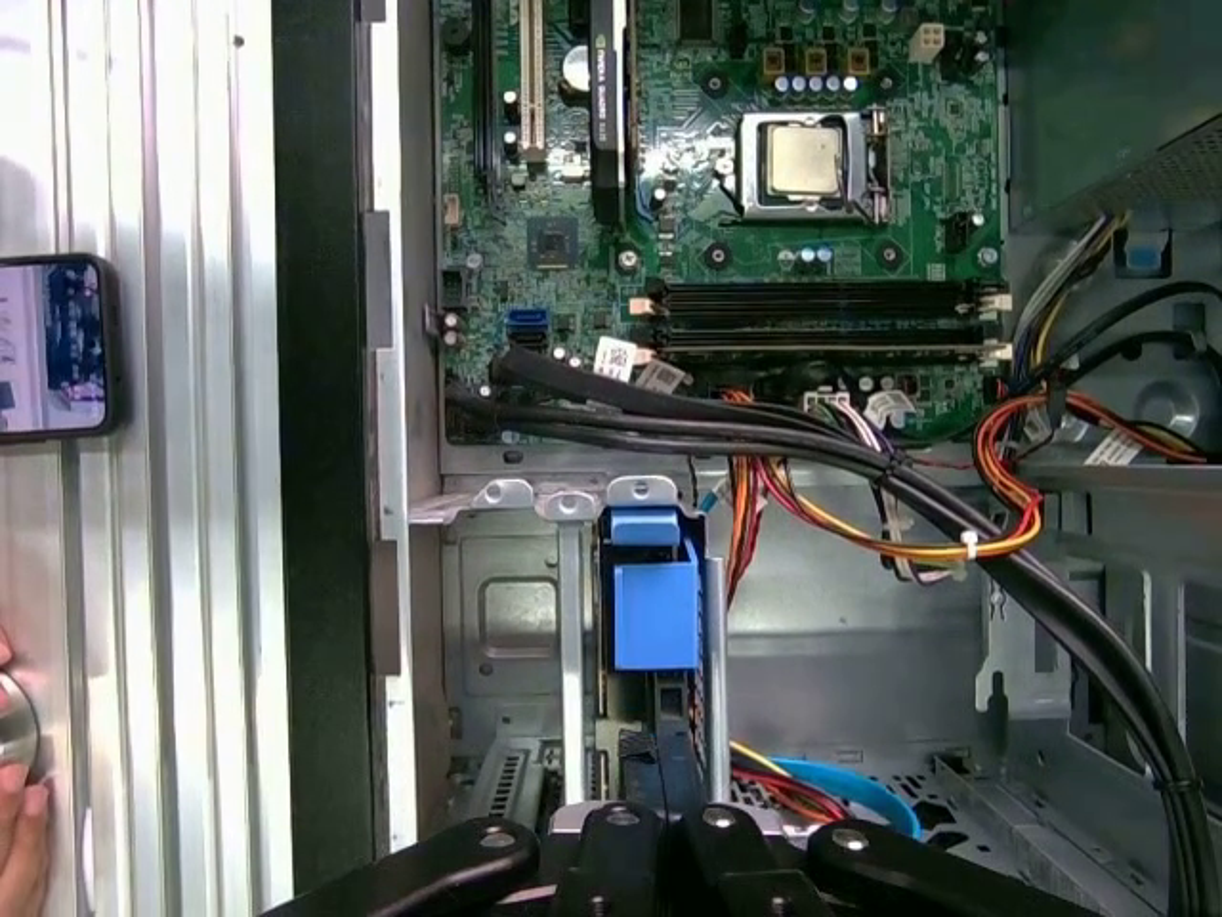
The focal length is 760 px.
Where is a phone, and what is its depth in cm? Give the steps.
Location: (58, 297)
Endpoints: (55, 257), (60, 436)
Apparent span = sqrt((60 - 55)**2 + (436 - 257)**2) = 179 px
Real span ~ 7.8 cm
Depth = focal length * real span / apparent span = 760 * 7.8 / 179 = 33.1 cm
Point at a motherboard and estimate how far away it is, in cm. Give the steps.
Location: (711, 191)
Endpoints: (442, 218), (1001, 218)
Apparent span = 1001 - 442 = 559 px
Real span ~ 24.2 cm
Depth = focal length * real span / apparent span = 760 * 24.2 / 559 = 32.9 cm
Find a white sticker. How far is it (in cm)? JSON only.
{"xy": [613, 358], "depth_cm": 25.6}
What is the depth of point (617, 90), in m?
0.254
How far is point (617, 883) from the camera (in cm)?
9.2
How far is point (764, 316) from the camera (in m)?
0.319
